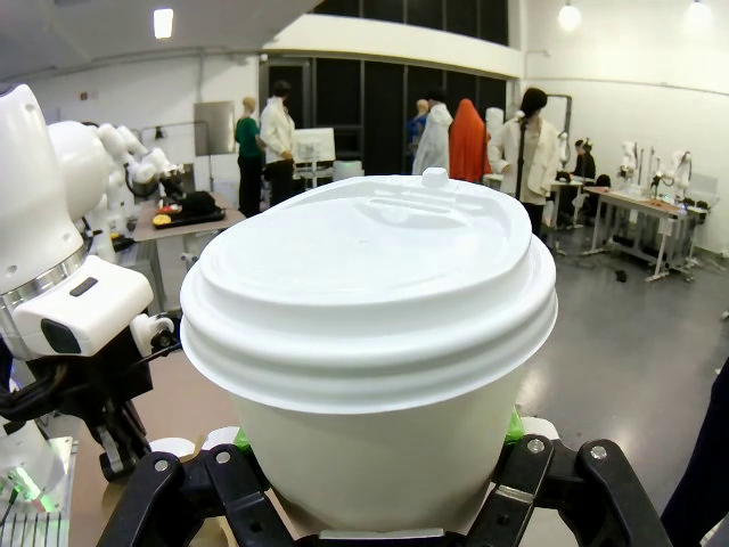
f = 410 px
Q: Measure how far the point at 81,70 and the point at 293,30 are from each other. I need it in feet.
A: 10.7 feet
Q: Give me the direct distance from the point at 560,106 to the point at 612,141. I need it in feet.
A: 4.0 feet
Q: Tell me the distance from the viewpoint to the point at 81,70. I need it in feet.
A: 14.7 feet
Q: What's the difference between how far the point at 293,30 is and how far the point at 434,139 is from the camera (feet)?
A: 5.9 feet
